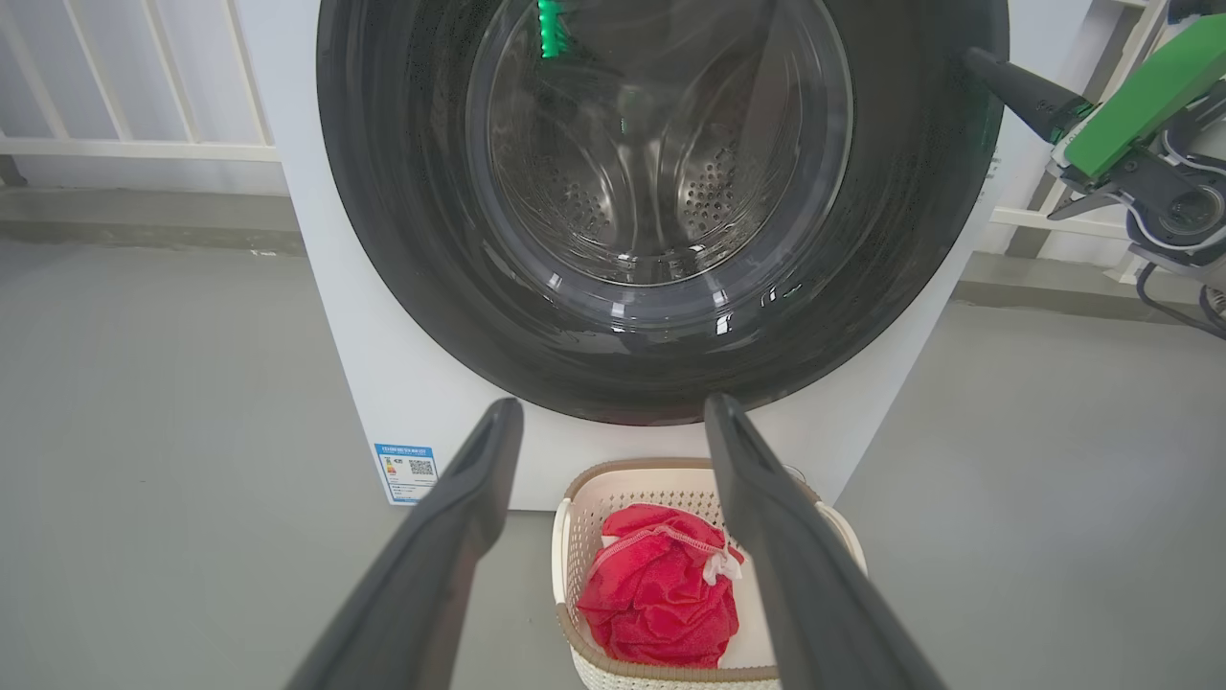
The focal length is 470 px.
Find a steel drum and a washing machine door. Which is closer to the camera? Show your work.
Steel drum: at (660, 182), depth ≈ 40.3 cm
Washing machine door: at (401, 240), depth ≈ 36.4 cm
Comparison: 36.4 < 40.3
Answer: washing machine door
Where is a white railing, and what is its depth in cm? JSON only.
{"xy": [124, 149], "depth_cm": 106.1}
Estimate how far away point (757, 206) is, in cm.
40.2
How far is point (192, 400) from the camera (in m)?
0.756
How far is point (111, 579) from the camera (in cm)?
50.7
